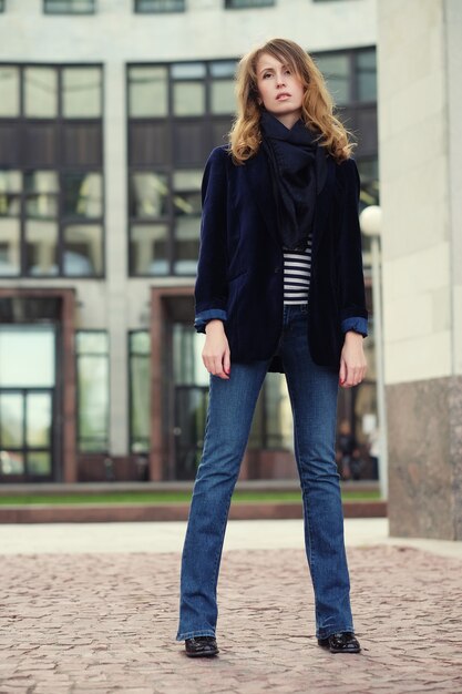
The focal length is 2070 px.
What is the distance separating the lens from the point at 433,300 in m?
14.9

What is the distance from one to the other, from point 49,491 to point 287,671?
3464cm

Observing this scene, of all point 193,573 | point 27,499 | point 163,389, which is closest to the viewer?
point 193,573

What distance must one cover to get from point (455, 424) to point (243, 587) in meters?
4.04

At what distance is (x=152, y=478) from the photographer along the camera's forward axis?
54.3 metres

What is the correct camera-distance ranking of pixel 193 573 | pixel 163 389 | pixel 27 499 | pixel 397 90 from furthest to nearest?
pixel 163 389, pixel 27 499, pixel 397 90, pixel 193 573

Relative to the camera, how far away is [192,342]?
56295 millimetres

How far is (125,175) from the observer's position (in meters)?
56.2

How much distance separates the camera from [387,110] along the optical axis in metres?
16.3

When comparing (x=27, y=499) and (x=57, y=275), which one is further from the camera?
(x=57, y=275)

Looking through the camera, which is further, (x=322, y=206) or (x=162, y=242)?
(x=162, y=242)

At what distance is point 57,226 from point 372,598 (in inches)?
1837

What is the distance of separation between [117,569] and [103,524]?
34.2 ft

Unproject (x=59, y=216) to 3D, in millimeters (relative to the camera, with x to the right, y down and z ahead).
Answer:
(-4627, -3508, 55808)

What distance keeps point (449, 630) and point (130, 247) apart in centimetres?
4859

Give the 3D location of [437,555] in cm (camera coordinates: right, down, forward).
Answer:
(128, 130, 1288)

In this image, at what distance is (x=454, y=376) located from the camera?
1448cm

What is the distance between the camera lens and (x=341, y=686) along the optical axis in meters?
5.89

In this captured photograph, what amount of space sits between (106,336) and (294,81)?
4923 centimetres

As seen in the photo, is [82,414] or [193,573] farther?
[82,414]

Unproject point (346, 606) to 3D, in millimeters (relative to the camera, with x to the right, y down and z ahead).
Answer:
(388, 875, 6976)

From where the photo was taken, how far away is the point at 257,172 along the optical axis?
7114 millimetres

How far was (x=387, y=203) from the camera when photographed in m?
16.1
